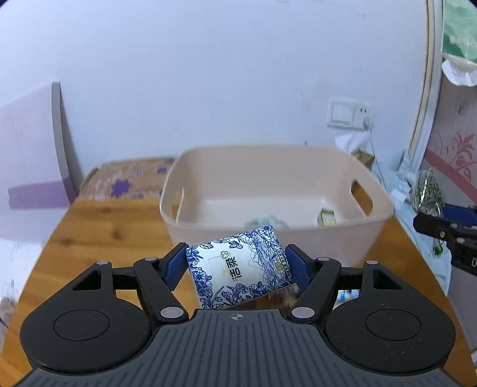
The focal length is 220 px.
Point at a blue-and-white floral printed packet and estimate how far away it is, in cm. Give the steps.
Location: (238, 265)
Endpoints: (193, 280), (284, 254)
Size in the image = sqrt((284 - 193)^2 + (280 - 254)^2) = 95 px
Actual size ≈ 5.8 cm
Distance from the camera = focal length * actual size / size in the image = 220 * 5.8 / 95 = 13.4 cm
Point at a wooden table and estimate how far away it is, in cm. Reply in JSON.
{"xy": [98, 235], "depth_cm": 35.1}
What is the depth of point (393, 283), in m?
0.069
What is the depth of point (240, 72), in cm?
49.7
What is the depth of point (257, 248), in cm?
13.6
